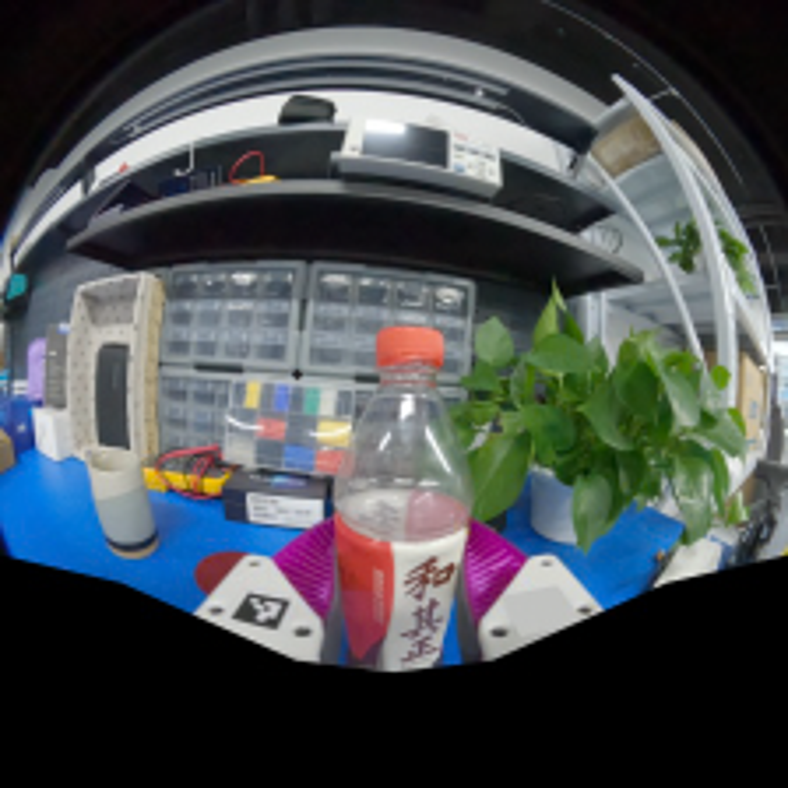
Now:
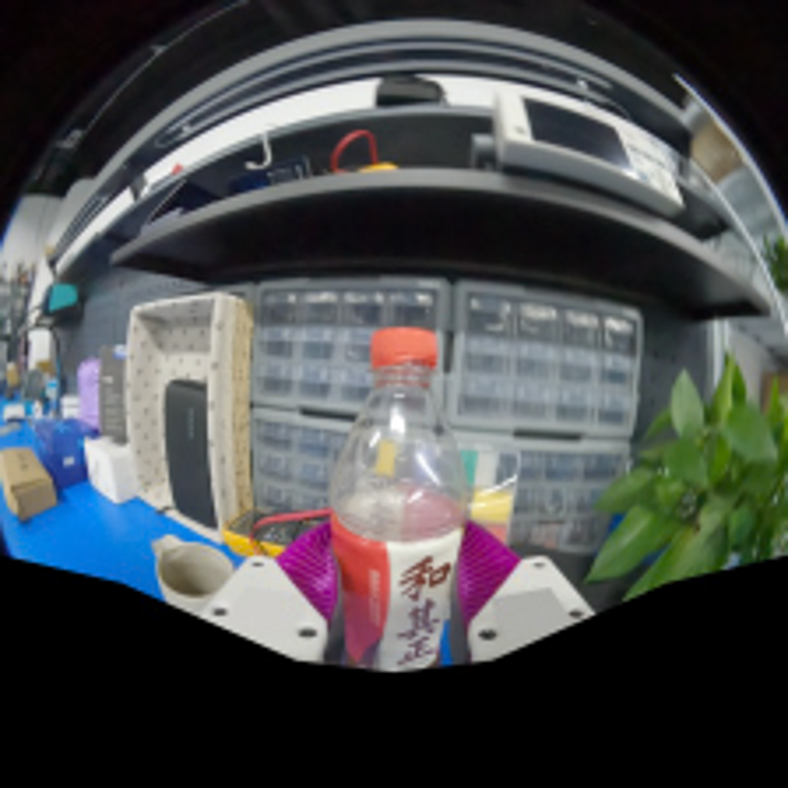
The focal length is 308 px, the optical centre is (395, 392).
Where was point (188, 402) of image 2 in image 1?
[114, 359]
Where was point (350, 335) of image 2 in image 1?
[232, 305]
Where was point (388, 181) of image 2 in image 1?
[266, 189]
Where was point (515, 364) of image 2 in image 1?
[355, 323]
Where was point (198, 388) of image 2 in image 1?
[123, 348]
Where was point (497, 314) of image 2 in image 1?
[342, 286]
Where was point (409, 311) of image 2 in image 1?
[277, 286]
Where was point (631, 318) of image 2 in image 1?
[463, 286]
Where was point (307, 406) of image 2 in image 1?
[200, 362]
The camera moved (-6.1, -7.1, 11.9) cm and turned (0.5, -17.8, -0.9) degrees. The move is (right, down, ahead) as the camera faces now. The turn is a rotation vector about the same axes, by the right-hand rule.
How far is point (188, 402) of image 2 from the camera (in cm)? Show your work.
In image 1: (114, 359)
Lens distortion: too large to triangulate
Depth ≈ 34.3 cm
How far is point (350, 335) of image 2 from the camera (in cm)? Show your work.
In image 1: (232, 305)
Lens distortion: too large to triangulate
Depth ≈ 39.5 cm
